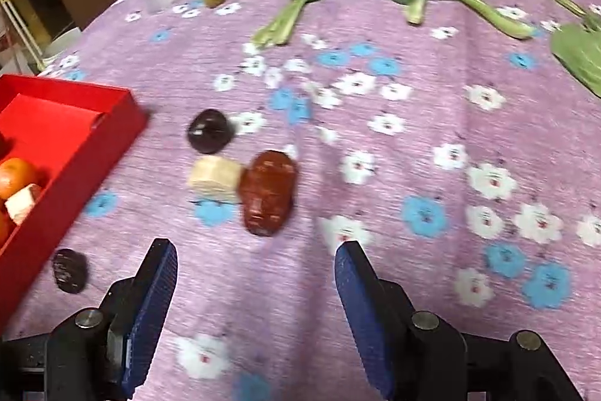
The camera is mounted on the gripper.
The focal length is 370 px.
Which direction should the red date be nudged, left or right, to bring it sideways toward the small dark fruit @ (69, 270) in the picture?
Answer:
Left.
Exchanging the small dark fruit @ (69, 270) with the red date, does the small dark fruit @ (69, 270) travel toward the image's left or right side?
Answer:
Right.
